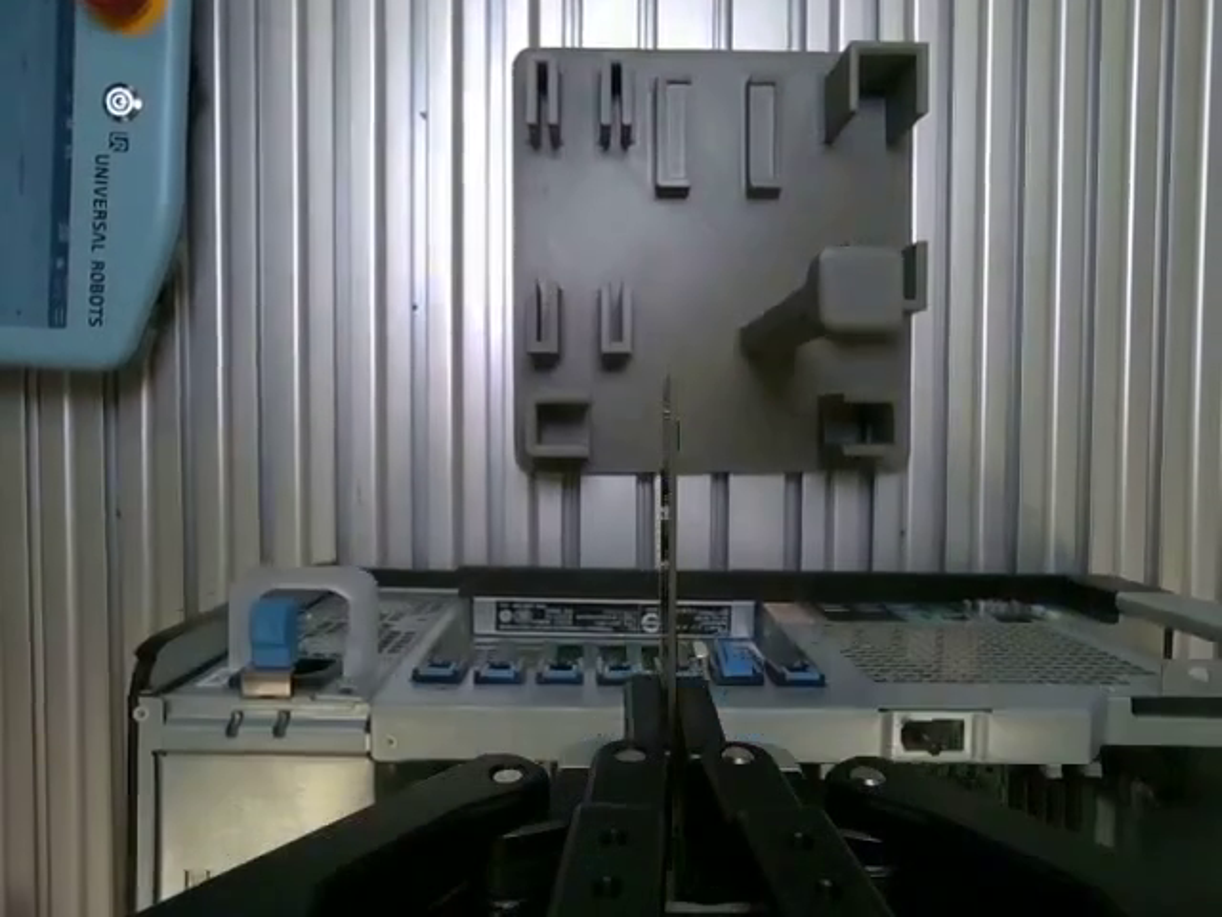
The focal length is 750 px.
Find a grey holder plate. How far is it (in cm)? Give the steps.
Position in the image: (707, 195)
Edge pixels: (719, 52), (719, 470)
Size in pixels = 470 - 52 = 418 px
Actual size: about 21.5 cm
Distance from the camera = focal length * actual size / size in pixels = 750 * 21.5 / 418 = 38.6 cm
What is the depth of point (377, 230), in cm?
38.9
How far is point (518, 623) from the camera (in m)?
0.380
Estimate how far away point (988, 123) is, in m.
0.398
